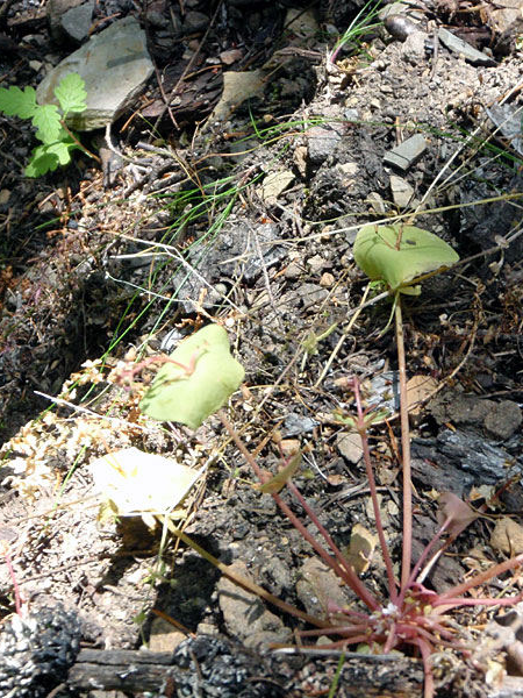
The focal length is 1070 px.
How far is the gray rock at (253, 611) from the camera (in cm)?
28.3
